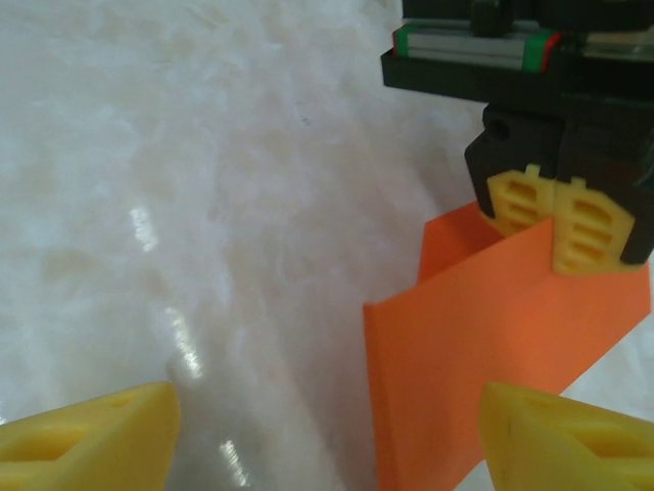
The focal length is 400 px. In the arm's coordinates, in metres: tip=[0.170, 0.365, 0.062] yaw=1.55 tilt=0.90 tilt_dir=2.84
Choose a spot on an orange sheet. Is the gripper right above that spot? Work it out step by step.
Orange sheet: at (486, 317)
Where the gripper would land: (278, 408)
Gap right in the image ≈ 0.045 m
Gap up in the image ≈ 0.022 m
Image right, in the arm's axes = (cos(yaw), sin(yaw)) = (cos(1.55), sin(1.55)) = (0.021, 1.000)
Image up, in the arm's axes = (-sin(yaw), cos(yaw)) = (-1.000, 0.021)
Move = gap right × image right + gap up × image up = 0.045 × (0.021, 1.000) + 0.022 × (-1.000, 0.021) = (-0.021, 0.045) m
New position = tip + move = (0.170, 0.365) + (-0.021, 0.045) = (0.149, 0.410) m
Distance to move = √((-0.021)² + 0.045²) = 0.050 m
Lined up (within 0.02 m)? 0.050 ≥ 0.02, so no
